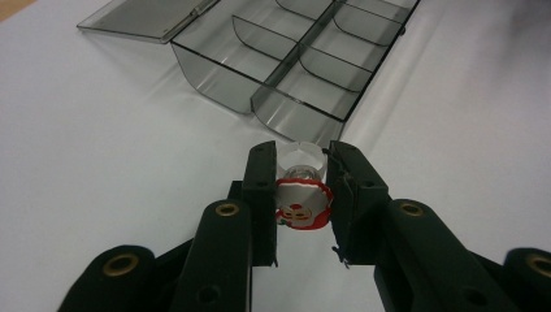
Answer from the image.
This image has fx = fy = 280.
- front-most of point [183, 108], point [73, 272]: Point [73, 272]
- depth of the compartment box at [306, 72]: 0.219m
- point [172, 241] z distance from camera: 0.162m
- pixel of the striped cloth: Not in view
